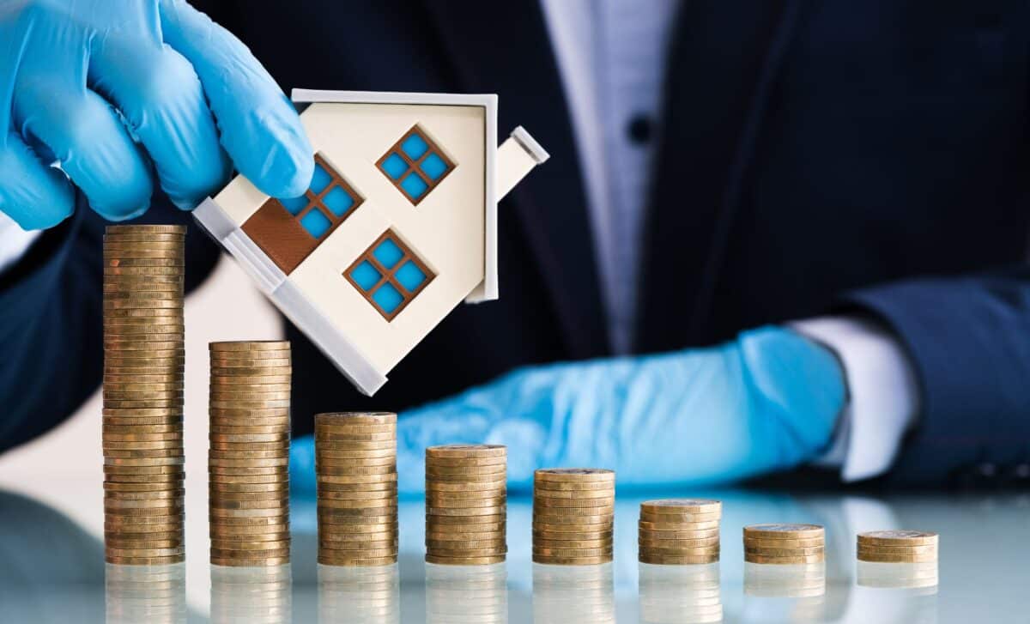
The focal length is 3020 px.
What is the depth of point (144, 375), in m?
0.87
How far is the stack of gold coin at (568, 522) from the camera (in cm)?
87.0
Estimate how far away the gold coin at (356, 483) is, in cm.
86.8
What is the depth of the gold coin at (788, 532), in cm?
86.3
